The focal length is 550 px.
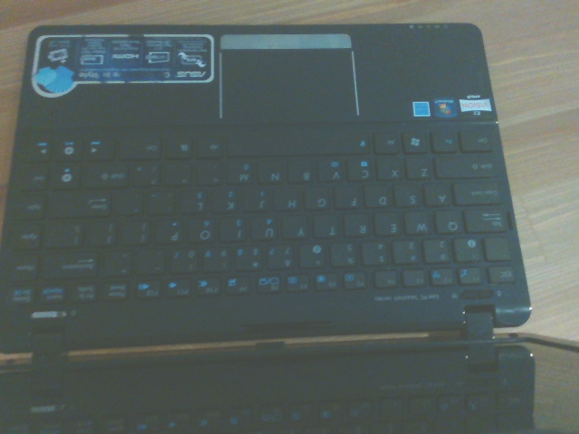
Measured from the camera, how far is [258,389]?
0.30 m

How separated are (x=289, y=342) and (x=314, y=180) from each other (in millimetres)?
99

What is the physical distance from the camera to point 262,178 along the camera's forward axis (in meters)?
0.34

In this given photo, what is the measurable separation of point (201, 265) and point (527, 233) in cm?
20.3

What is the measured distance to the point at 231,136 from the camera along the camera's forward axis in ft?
1.12

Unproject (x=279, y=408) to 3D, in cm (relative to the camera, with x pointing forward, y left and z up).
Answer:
(30.3, 0.4, -10.2)

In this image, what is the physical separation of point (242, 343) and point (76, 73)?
198mm

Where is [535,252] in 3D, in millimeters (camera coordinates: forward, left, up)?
(343, -154, -18)

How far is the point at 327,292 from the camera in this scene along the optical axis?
31.8 cm

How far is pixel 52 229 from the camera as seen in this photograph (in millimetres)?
318

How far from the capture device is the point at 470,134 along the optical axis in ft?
1.15

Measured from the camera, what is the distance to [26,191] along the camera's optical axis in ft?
1.06

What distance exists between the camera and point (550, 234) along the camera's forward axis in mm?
346

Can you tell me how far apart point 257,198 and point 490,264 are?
0.476ft

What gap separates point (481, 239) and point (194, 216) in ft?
0.57

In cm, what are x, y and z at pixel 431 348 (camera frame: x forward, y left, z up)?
(31.8, -8.4, -7.2)

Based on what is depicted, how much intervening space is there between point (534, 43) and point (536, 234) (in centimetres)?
13.6

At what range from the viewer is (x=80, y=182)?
327 millimetres
